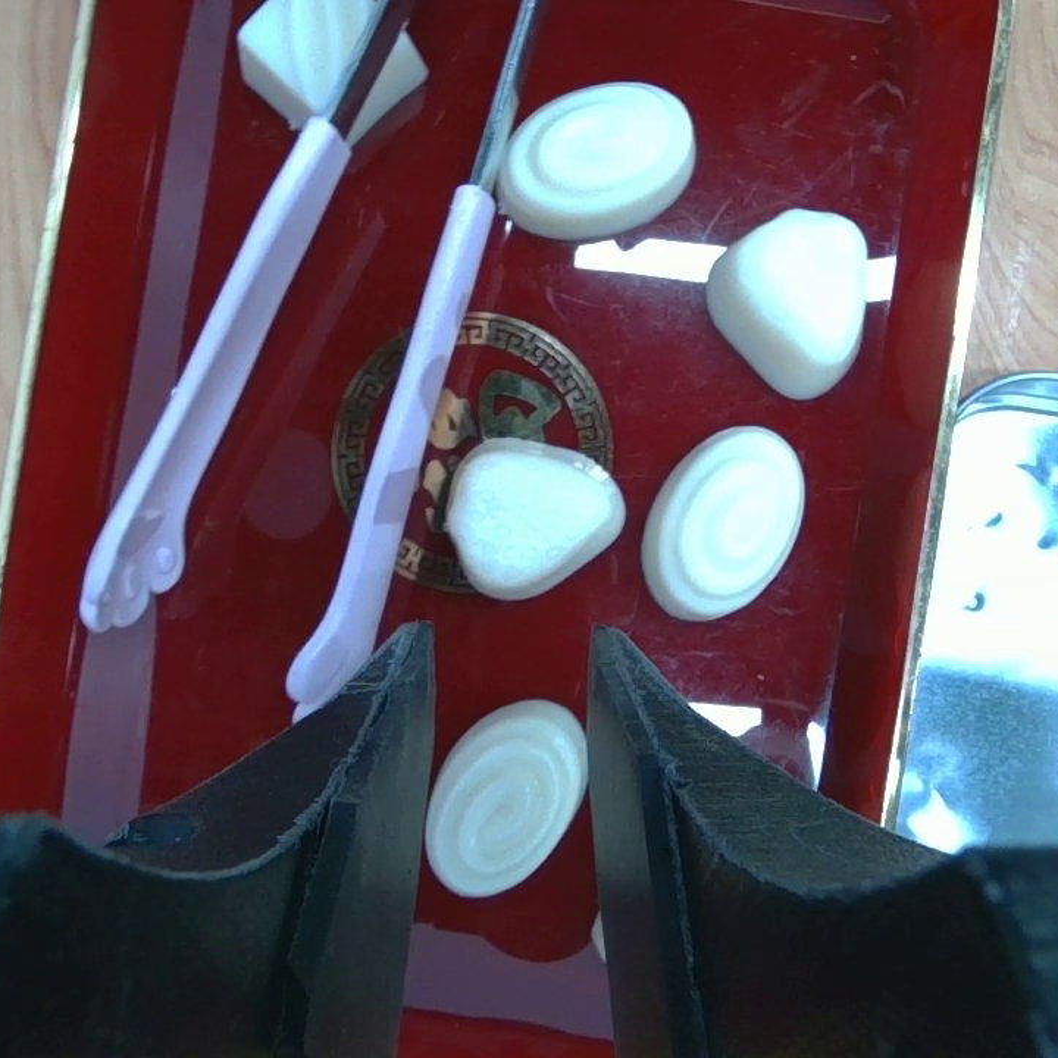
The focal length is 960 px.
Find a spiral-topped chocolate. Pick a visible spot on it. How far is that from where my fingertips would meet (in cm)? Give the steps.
Where the fingertips would meet: at (512, 660), depth ≈ 14.9 cm
Spiral-topped chocolate: at (507, 794), depth ≈ 17.3 cm
Ahead = object depth − fingertip depth = 17.3 − 14.9 = 2.4 cm
Right of the fingertips ≈ -0.1 cm
Down from the fingertips ≈ 2.7 cm
Straight-line distance = √(ahead² + right² + down²) = √(2.4² + (-0.1)² + 2.7²) = 3.6 cm
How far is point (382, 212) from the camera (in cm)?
19.0
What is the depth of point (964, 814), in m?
0.186
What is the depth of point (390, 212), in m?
0.190
